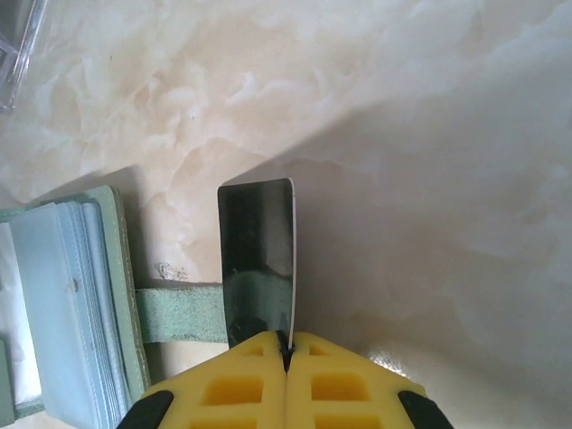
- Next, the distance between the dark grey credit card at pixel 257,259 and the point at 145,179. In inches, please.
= 2.6
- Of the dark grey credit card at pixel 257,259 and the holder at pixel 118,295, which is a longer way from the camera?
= holder
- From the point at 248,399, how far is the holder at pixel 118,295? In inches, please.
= 3.4
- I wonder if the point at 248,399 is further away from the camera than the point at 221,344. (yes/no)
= No.
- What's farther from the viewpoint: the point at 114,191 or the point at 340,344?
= point at 114,191
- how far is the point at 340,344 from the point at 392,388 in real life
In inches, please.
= 1.8
